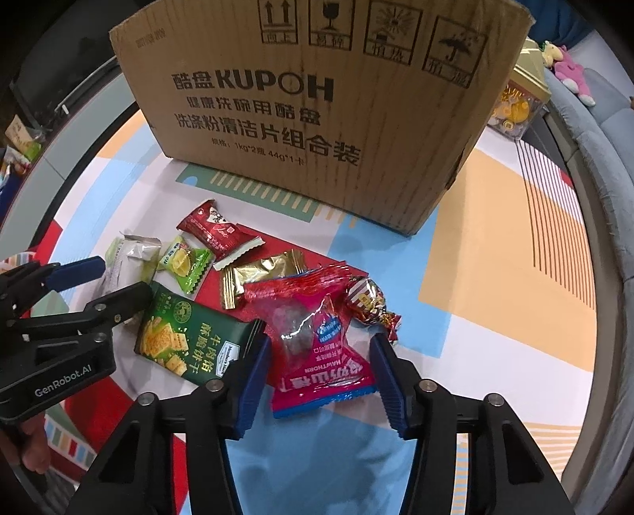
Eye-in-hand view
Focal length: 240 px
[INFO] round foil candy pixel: (365, 300)
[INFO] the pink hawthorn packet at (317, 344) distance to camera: 11 centimetres
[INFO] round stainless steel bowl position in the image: Not found
